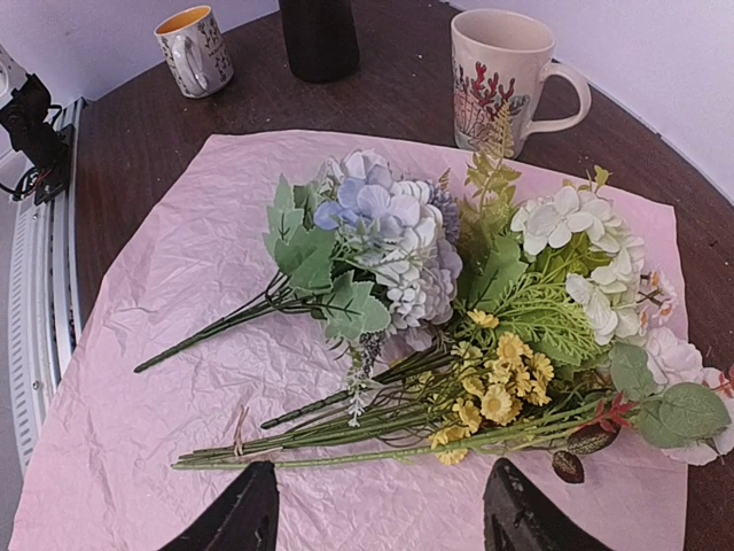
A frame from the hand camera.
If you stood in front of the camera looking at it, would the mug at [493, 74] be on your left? yes
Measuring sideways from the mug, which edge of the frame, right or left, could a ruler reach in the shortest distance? right
